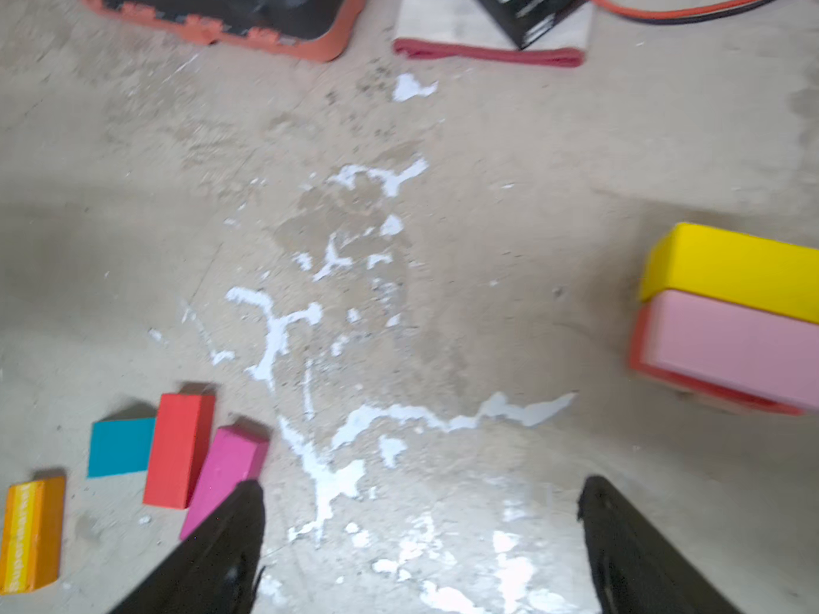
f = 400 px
<question>Is the tower at [736, 317] sitting left or right of the magenta block at [224, 473] in the photo?</question>
<answer>right</answer>
<question>in terms of distance from the camera, is the red lead at [694, 13] farther or closer than the tower at [736, 317]?</question>
<answer>farther</answer>
<question>In comparison with the red lead at [694, 13], is the magenta block at [224, 473] positioned left or right in the photo?</question>
<answer>left</answer>
<question>in terms of distance from the camera, is the tower at [736, 317] farther or closer than the magenta block at [224, 473]?</question>
<answer>closer</answer>
<question>Tell me whether the magenta block at [224, 473] needs to go down or up in the image to reach the tower at [736, 317].</question>
<answer>up</answer>
